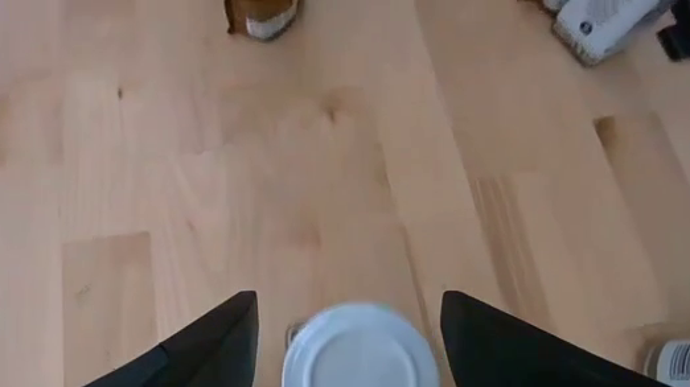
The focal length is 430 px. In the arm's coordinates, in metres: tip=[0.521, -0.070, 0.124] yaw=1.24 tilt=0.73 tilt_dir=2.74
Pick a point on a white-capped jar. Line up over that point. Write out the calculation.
White-capped jar: pixel (358, 385)
Going straight down, the gripper lands at: (341, 327)
Error right in the image ≈ 0.004 m
Error up in the image ≈ -0.015 m
Image right, in the arm's axes = (cos(yaw), sin(yaw)) = (cos(1.24), sin(1.24)) = (0.325, 0.946)
Image up, in the arm's axes = (-sin(yaw), cos(yaw)) = (-0.946, 0.325)
Move = error right × image right + error up × image up = 0.004 × (0.325, 0.946) + (-0.015) × (-0.946, 0.325) = (0.015, -0.001) m
New position = tip + move = (0.521, -0.070) + (0.015, -0.001) = (0.536, -0.071) m
Length of the move = √(0.015² + (-0.001)²) = 0.015 m
Lined up already (within 0.02 m)? 0.015 < 0.02, so yes
